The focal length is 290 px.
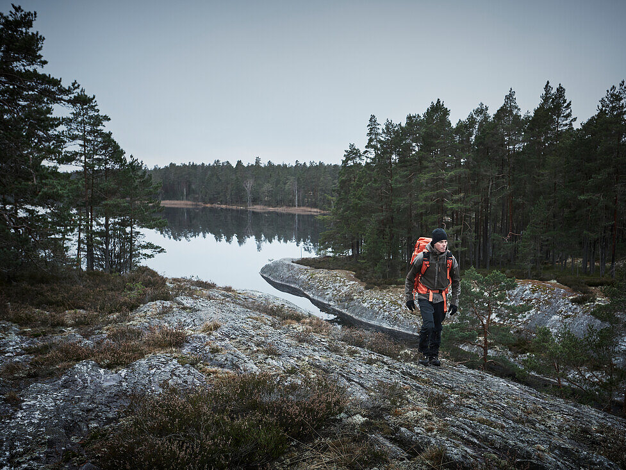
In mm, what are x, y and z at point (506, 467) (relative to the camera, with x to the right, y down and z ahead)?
(2294, 2750, 3397)

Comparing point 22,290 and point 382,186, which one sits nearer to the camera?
point 22,290

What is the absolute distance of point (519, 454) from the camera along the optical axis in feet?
12.7

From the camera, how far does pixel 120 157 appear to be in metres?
23.6

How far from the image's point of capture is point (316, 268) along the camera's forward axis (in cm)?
3781

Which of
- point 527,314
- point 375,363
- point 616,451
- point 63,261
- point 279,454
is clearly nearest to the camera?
point 279,454

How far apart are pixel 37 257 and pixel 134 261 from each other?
19783 millimetres

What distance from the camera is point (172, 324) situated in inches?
330

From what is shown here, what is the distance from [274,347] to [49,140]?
37.5 feet

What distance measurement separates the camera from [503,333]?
11.7 m

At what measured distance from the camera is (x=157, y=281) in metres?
14.0

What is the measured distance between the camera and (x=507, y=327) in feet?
39.1

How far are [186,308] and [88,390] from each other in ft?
17.8

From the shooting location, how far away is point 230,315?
10.0 metres

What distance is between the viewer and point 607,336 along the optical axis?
387 inches

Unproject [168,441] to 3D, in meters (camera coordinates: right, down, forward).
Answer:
(-1.55, 2.22, 3.21)

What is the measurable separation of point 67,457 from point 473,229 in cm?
3194

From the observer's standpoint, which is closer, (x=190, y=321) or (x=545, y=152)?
(x=190, y=321)

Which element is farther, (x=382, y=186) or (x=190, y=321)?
(x=382, y=186)

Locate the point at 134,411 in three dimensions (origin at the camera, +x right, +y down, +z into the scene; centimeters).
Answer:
(-245, 242, 411)

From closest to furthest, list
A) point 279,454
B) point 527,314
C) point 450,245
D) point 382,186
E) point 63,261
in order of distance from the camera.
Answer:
point 279,454, point 63,261, point 527,314, point 450,245, point 382,186

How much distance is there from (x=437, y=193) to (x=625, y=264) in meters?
15.8

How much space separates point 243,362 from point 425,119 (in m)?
27.9
